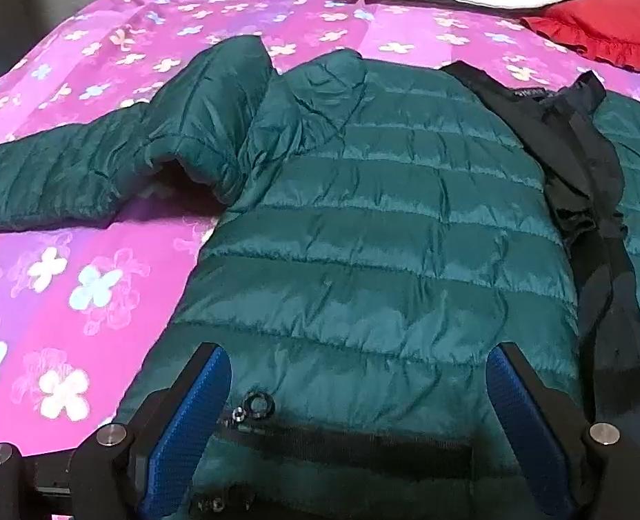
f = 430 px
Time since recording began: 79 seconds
<question>The pink flowered bed near (14, 271) is how far from the camera? Roughly is fine.</question>
<answer>Roughly 28cm</answer>
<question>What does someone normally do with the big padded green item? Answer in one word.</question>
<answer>Wear</answer>
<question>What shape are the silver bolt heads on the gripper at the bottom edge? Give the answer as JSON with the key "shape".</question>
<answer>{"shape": "round"}</answer>
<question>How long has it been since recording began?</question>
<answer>It has been 79 seconds since recording began.</answer>
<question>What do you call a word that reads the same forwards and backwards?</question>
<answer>A palindrome</answer>
<question>Along the viewing direction, how far away is the green puffer jacket near (394, 216)? Roughly is fine.</question>
<answer>Roughly 24cm</answer>
<question>Depth to pixel (583, 221), please. Roughly is fine.</question>
<answer>Roughly 23cm</answer>
<question>Estimate depth: pixel (561, 176). Roughly is fine.</question>
<answer>Roughly 26cm</answer>
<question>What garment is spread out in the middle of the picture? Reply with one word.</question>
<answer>Jacket</answer>
